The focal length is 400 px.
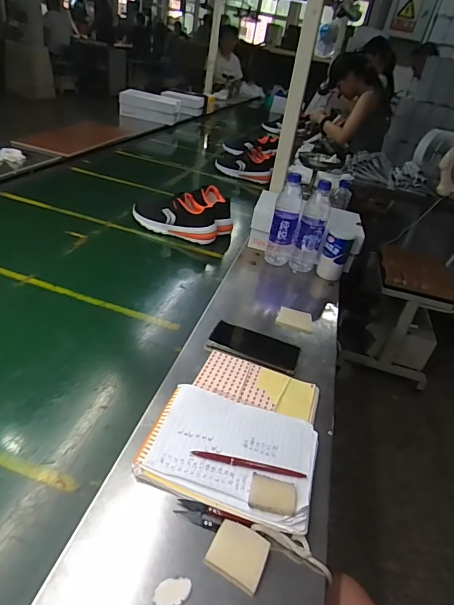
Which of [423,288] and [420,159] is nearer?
[423,288]

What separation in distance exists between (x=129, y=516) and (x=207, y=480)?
0.314ft

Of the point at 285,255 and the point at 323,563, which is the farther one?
the point at 285,255

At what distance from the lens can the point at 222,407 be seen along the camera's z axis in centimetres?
57.7

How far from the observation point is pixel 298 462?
1.717 feet

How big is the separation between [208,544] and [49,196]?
1097 mm

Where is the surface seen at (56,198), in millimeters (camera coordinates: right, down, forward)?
(-515, -315, 1205)

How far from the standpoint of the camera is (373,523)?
4.505 feet

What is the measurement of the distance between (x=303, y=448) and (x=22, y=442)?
14.71 inches

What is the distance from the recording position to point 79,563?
1.293 ft

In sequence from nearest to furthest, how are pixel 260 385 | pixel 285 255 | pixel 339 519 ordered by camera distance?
pixel 260 385 → pixel 285 255 → pixel 339 519

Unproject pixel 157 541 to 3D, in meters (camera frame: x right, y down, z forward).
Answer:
(-0.073, 0.251, 0.418)

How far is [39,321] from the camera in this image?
75.3cm

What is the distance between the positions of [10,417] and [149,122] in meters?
2.09

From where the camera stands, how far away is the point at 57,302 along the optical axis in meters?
0.79

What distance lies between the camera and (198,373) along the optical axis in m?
0.64

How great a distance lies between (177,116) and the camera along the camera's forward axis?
2.45m

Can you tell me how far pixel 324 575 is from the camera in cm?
42.5

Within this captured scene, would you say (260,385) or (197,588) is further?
(260,385)

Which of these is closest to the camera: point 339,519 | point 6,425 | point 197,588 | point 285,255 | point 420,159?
point 197,588

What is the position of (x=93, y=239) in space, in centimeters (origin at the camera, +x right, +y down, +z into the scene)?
(-34.2, -16.2, 102.1)

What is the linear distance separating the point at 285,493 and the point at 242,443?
0.09 m

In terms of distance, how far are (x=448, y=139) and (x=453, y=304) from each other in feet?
2.48
